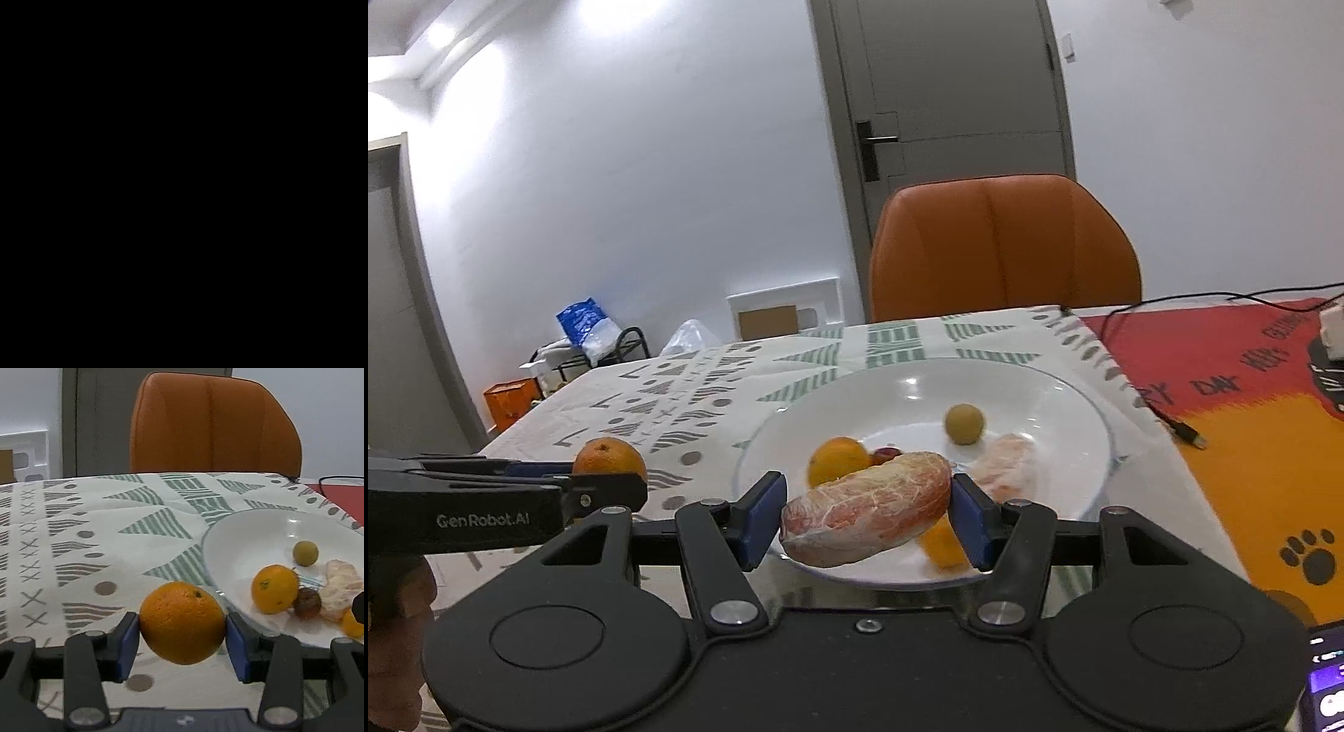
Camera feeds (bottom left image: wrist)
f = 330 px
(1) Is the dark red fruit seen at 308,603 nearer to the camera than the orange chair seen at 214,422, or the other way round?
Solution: the dark red fruit
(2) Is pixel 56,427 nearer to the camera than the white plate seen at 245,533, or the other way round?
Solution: the white plate seen at 245,533
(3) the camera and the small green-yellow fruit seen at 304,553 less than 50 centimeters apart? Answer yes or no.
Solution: yes
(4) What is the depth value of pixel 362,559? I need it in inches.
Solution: 12.4 inches
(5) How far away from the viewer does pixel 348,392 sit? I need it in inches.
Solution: 36.7 inches
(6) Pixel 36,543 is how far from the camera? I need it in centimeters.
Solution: 32.0 centimeters
